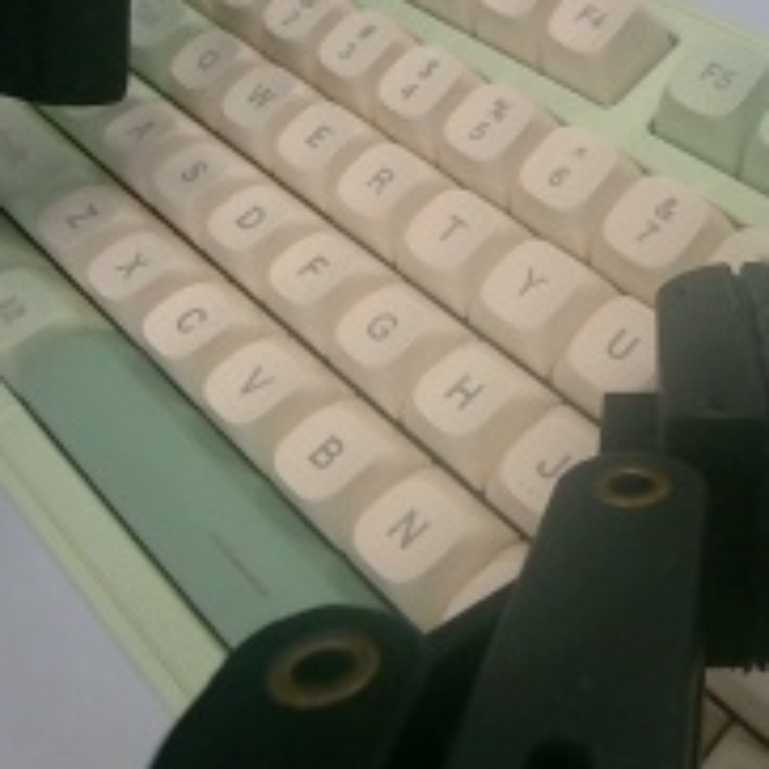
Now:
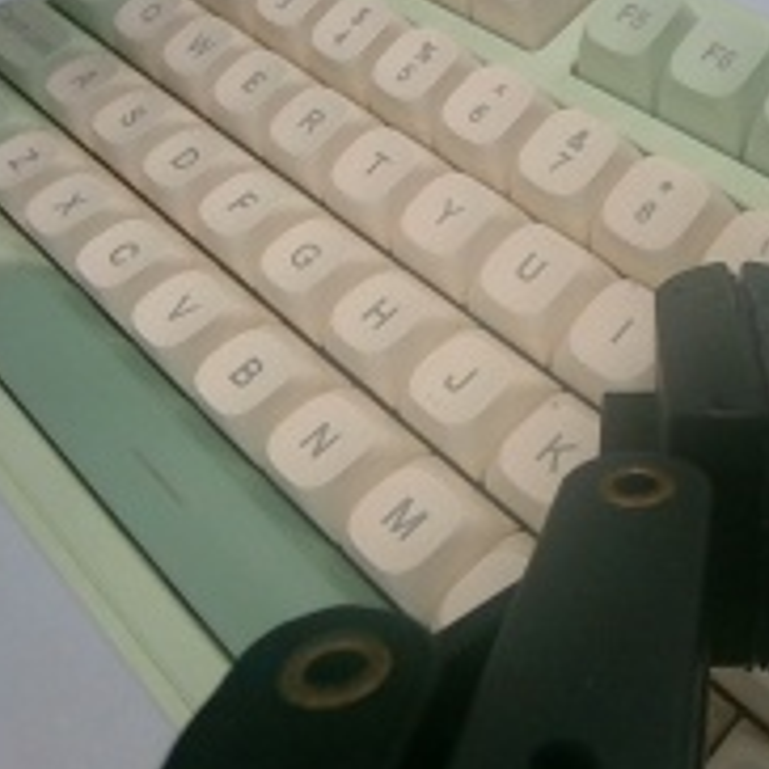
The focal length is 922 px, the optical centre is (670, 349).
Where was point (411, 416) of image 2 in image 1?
[503, 501]
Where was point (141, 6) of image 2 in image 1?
[198, 53]
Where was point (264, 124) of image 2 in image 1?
[331, 181]
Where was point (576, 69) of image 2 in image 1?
[655, 128]
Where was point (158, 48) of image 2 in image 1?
[217, 98]
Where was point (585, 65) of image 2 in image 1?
[665, 124]
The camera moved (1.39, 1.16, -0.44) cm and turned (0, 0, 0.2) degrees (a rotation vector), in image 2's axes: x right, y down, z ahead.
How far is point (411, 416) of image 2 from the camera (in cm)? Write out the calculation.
In image 1: (503, 501)
Lens distortion: small
Corrected for the turn = (503, 501) rotated by (0, 0, -0.2) degrees = (504, 502)
Disparity in x = 504 - 411 = 93 px
Pixels from centre = 504 - 670 = -166 px
Depth = (focal length · move right - pixels from centre · move ahead) / disparity = (922 · 1.39 - (-166) · (-0.44)) / 93 = (1281.58 - 73.04) / 93 = 1208.54 / 93 = 13.0 cm
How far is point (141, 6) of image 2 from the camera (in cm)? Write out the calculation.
In image 1: (198, 53)
Lens distortion: small
Corrected for the turn = (198, 53) rotated by (0, 0, -0.2) degrees = (197, 55)
Disparity in x = 197 - 141 = 56 px
Pixels from centre = 197 - 670 = -473 px
Depth = (focal length · move right - pixels from centre · move ahead) / disparity = (922 · 1.39 - (-473) · (-0.44)) / 56 = (1281.58 - 208.12) / 56 = 1073.46 / 56 = 19.2 cm
